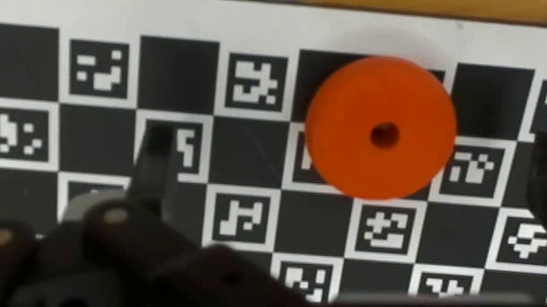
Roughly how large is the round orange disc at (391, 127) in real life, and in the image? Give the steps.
True size: about 3.7 cm
Edge pixels: (304, 127), (456, 127)
Size in pixels = 456 - 304 = 152 px
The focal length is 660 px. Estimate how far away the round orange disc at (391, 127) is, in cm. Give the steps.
Distance = focal length * true size / size in pixels = 660 * 3.7 / 152 = 16.1 cm
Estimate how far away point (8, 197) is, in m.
0.178
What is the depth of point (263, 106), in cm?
16.9
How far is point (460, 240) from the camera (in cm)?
18.2
